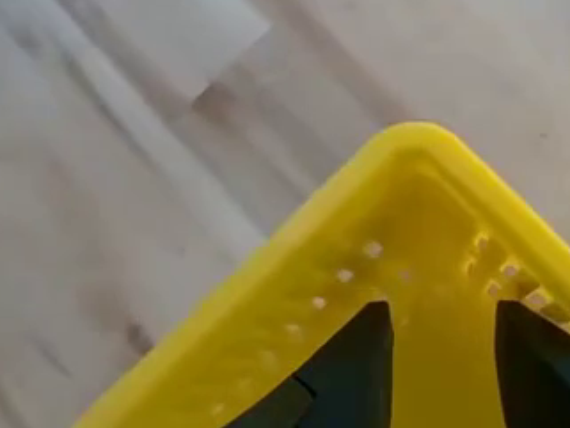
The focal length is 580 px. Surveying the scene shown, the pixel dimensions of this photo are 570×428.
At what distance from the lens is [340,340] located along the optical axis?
0.09 meters

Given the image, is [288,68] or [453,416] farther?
[288,68]

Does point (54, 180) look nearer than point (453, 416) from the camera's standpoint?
No

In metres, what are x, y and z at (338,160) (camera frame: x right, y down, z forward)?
(0.016, -0.015, 0.164)

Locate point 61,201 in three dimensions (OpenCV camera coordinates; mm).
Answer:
(-66, -4, 190)

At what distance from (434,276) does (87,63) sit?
128 mm

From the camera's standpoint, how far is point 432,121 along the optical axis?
0.16 metres

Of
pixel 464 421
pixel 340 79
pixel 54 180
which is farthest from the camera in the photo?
pixel 54 180

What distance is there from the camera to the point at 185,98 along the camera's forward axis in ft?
0.60

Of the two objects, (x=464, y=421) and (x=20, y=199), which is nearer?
(x=464, y=421)

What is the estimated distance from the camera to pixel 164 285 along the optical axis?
0.572 ft

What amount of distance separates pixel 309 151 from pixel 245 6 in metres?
0.05

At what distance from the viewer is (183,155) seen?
0.589 feet

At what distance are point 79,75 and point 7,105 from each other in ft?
0.09

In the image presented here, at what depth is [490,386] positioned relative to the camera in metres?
0.14

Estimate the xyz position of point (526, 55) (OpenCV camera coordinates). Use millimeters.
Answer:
(66, -44, 151)

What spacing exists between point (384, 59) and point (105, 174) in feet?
0.30

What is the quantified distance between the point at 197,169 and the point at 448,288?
3.19 inches

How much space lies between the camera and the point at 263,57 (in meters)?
0.18

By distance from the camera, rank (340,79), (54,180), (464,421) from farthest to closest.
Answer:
(54,180), (340,79), (464,421)

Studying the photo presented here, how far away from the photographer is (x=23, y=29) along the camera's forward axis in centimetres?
20.6

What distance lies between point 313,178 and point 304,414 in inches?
4.20

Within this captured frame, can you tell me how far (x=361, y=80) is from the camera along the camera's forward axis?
0.17m
